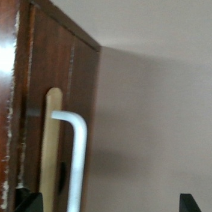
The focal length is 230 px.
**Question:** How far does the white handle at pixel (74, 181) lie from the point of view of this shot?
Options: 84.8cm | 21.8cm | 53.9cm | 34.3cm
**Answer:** 21.8cm

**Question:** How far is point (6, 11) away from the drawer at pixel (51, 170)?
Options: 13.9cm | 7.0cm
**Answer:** 13.9cm

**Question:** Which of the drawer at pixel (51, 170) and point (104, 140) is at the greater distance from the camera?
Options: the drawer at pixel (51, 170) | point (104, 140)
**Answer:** point (104, 140)

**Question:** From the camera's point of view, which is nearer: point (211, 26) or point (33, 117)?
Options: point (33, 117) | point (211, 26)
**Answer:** point (33, 117)

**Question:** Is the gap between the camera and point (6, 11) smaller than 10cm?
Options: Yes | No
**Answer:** No

